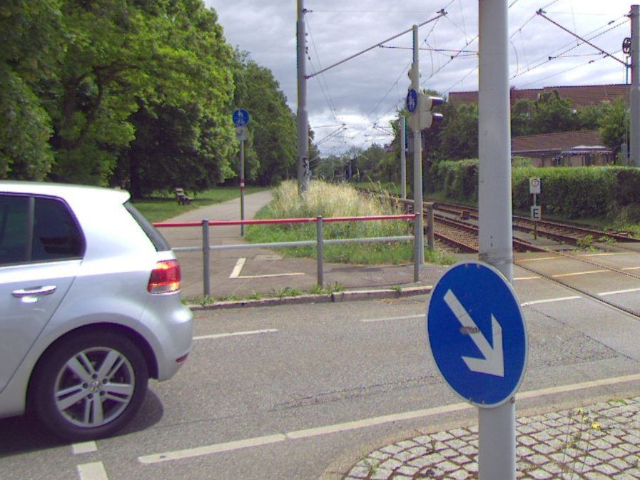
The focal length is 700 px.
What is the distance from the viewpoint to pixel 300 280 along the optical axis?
9.91 metres

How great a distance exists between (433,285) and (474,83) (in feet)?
24.1

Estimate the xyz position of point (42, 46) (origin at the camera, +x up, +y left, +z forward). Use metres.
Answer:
(3.27, 4.83, 12.53)

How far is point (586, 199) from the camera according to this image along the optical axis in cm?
2438

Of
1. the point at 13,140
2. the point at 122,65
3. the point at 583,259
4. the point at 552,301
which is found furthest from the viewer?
the point at 122,65

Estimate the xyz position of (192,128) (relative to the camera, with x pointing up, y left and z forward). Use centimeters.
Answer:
(559, 655, 3684)

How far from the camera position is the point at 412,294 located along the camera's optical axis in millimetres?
9426

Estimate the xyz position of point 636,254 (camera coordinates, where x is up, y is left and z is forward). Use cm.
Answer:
(-28, -605, 1302)

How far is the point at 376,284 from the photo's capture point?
975 centimetres

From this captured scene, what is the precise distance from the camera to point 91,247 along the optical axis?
433 cm

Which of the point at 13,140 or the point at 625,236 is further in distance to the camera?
the point at 625,236

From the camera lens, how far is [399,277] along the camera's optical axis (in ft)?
33.3

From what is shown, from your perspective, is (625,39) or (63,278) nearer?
(63,278)

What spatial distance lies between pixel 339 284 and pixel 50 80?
27.9m

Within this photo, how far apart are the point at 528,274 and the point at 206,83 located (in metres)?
19.1

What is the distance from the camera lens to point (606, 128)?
45.5m

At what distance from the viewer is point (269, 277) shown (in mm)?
10127

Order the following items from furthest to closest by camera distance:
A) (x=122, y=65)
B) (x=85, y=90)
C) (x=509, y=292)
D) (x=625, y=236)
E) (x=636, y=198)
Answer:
(x=85, y=90) > (x=122, y=65) > (x=636, y=198) > (x=625, y=236) > (x=509, y=292)

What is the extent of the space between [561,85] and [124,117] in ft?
178

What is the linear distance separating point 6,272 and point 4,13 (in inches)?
377

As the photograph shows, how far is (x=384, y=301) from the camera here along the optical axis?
8819 mm

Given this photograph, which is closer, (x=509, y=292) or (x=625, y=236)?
(x=509, y=292)

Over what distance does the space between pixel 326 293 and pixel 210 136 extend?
3050 centimetres
